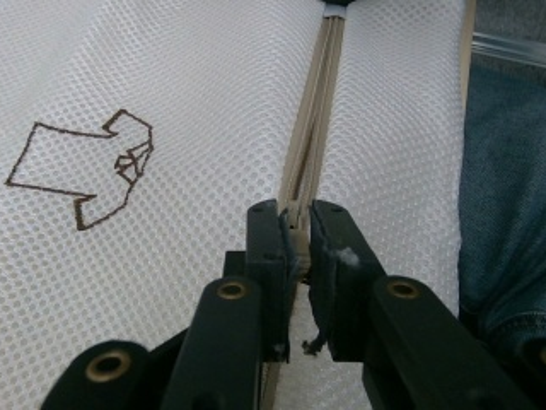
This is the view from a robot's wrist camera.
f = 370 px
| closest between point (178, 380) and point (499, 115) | point (178, 380) |
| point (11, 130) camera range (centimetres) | 18.3 |
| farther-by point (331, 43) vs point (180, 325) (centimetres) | 6.7 |
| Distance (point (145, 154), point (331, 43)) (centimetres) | 11.8 |
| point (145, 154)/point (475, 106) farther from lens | point (475, 106) |
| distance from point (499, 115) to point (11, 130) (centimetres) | 29.4 |
